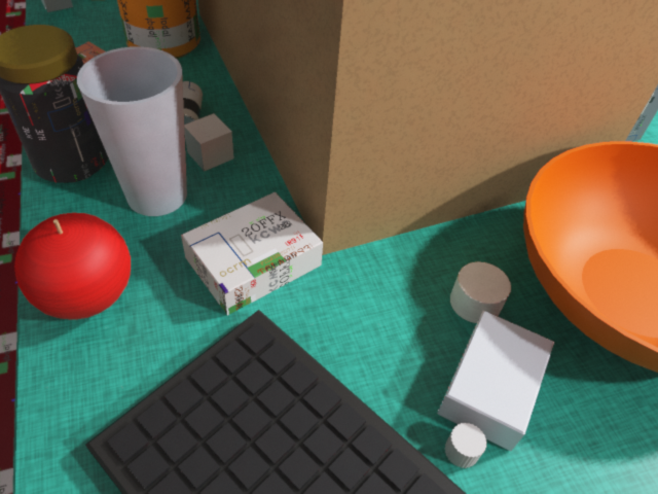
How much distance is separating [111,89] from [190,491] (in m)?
0.275

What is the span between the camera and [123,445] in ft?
1.012

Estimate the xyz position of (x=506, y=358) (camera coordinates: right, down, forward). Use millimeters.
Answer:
(107, 67, 351)

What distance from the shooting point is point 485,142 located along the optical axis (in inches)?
15.92

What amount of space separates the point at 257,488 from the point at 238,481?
0.039 feet

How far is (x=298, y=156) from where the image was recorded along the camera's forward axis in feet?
1.376

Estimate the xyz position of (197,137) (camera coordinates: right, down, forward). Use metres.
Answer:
(-0.107, -0.089, 0.462)

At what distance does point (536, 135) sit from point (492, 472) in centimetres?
23.4

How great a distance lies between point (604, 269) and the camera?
17.00 inches

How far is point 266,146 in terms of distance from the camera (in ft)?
1.653

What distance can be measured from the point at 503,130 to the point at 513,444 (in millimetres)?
206

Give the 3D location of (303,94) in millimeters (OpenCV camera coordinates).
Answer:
(-17, -99, 373)

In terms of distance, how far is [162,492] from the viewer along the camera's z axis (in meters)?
0.294

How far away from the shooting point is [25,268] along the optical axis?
33.6 centimetres

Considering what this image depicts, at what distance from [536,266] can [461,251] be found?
76 mm

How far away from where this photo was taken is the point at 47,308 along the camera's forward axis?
0.343m

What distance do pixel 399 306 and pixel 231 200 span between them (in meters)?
0.160

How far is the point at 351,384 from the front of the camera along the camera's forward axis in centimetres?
36.1
